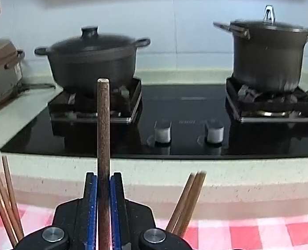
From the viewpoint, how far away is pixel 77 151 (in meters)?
0.518

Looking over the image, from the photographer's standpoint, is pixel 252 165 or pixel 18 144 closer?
pixel 252 165

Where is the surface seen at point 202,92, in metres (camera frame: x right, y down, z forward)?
(0.148, -0.097, 0.813)

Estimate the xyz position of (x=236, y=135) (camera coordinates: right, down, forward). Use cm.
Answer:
(17.7, 2.2, 56.1)

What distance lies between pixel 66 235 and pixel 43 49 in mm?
659

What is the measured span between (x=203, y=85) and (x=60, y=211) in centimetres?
81.9

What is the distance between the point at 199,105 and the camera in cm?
71.8

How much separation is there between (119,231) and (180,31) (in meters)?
0.895

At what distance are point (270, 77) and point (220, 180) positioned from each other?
297mm

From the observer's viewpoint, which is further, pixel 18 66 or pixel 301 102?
pixel 18 66

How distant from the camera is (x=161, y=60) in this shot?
37.29 inches

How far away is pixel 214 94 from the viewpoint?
791mm

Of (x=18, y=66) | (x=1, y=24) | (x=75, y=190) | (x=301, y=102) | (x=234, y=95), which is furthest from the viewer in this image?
(x=1, y=24)

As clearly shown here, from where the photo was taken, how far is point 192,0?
2.789ft

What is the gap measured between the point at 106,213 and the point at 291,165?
0.435 meters

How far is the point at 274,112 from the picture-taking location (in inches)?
23.83

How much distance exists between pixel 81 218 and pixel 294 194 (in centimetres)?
44.2

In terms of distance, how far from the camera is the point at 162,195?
17.12 inches

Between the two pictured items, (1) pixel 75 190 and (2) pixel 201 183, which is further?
(1) pixel 75 190

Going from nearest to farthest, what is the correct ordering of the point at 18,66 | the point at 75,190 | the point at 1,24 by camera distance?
the point at 75,190
the point at 18,66
the point at 1,24

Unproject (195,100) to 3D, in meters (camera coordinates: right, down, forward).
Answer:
(0.118, -0.066, 0.749)

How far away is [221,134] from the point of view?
1.692ft

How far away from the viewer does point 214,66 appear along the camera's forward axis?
0.941 metres
